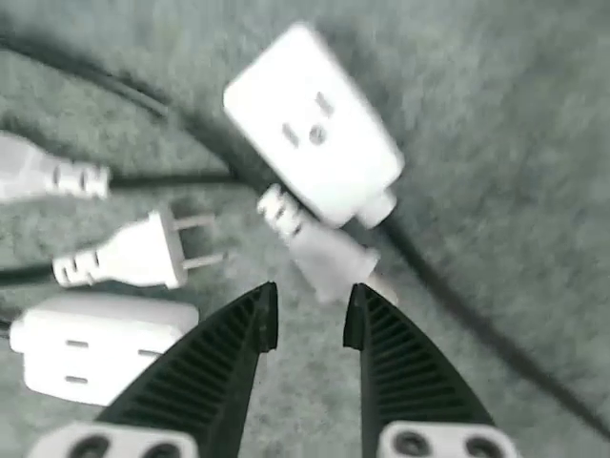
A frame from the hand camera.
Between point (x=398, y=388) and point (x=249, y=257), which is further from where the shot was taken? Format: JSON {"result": "point (x=249, y=257)"}
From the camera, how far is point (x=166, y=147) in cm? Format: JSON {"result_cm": 14.0}
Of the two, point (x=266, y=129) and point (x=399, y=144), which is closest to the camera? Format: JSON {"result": "point (x=266, y=129)"}
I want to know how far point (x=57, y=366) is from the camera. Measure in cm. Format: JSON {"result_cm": 13.7}
